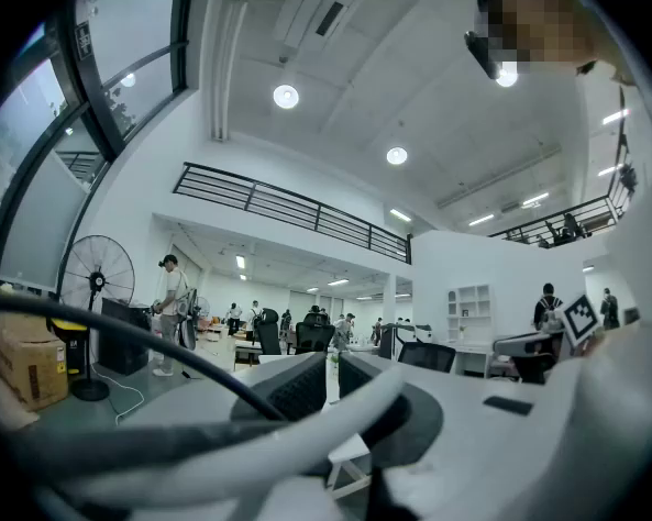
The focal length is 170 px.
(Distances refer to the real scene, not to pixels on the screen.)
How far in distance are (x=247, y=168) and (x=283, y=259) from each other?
2413 millimetres

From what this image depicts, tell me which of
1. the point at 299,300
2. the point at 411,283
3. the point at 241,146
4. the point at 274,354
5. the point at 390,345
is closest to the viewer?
the point at 274,354

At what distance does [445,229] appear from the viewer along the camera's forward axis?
19.243ft

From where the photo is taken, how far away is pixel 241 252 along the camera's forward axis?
4191 millimetres

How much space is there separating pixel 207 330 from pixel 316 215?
5.637 metres

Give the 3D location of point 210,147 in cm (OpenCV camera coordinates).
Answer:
(-274.8, -271.8, 305.8)

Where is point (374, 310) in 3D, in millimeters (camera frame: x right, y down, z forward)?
(1840, 1902, 5946)

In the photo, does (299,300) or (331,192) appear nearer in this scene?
(331,192)

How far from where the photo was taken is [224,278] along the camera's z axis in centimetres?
594.8

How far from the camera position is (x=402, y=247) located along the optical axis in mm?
4825

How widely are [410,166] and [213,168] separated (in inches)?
208.57

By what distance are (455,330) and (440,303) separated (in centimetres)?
70.7

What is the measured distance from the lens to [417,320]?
370.7 cm

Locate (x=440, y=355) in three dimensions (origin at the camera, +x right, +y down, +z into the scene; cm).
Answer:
(83.2, 68.6, 94.2)

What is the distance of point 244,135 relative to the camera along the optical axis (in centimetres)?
328.9

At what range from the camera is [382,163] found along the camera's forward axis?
14.985ft

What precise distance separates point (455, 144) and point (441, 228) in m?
3.281

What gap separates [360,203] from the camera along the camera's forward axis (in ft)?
14.766

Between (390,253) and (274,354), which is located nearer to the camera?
(274,354)

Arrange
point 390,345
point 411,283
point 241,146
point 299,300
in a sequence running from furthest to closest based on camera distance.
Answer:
point 299,300, point 411,283, point 241,146, point 390,345

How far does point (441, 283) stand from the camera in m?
3.383

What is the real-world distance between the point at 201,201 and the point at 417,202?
618.2 centimetres
